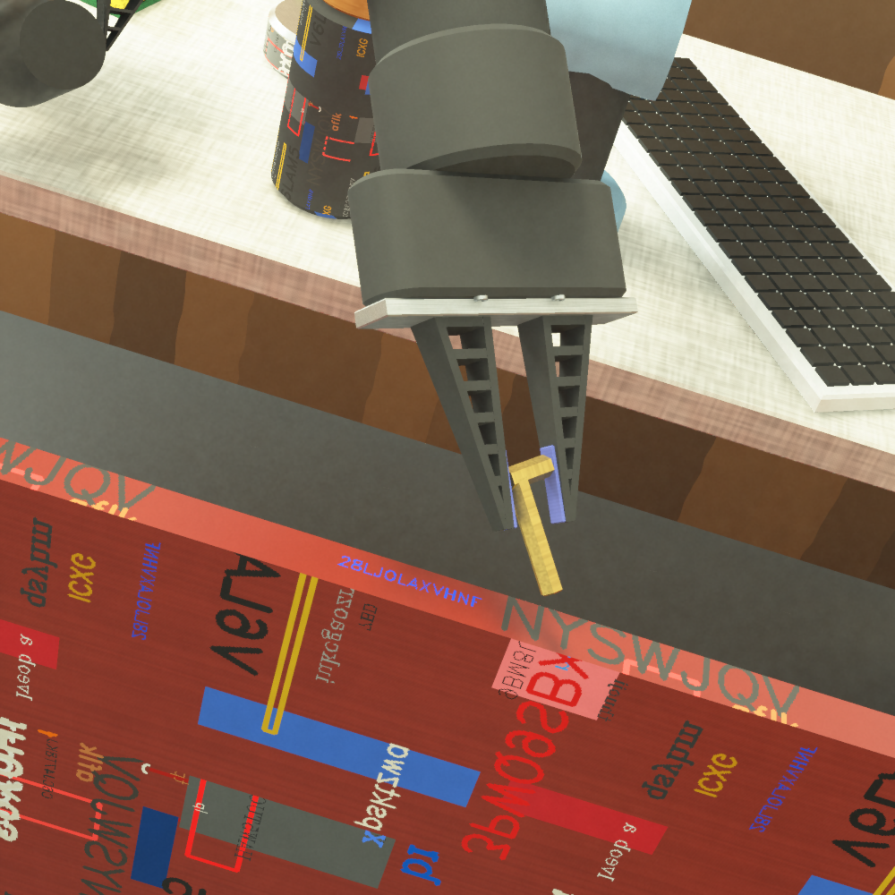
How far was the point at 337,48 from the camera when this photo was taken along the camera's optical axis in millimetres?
840

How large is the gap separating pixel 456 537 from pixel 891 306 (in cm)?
79.7

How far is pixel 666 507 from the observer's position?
1.793m

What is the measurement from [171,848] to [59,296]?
1253 millimetres

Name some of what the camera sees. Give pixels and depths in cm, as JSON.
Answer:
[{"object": "keyboard", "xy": [765, 242], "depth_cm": 99.9}, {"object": "hex key", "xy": [532, 521], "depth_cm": 49.4}]

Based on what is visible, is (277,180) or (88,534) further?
(277,180)

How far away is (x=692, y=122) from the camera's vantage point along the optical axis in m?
1.111

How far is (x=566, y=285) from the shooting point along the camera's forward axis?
0.505m

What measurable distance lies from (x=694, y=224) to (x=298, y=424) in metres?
0.860

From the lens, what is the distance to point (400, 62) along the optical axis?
486mm

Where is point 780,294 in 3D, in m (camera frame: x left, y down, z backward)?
(-0.218, -0.100, -0.946)

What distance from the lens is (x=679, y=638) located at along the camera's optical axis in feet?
5.410

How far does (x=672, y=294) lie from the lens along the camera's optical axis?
0.948 metres

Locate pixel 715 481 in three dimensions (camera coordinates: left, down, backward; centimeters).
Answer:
(-32.5, 4.1, -175.4)

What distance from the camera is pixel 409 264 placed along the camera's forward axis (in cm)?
46.9

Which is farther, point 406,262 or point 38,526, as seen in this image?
point 38,526

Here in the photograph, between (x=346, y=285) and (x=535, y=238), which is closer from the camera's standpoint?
(x=535, y=238)

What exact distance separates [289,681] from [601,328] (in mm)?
420
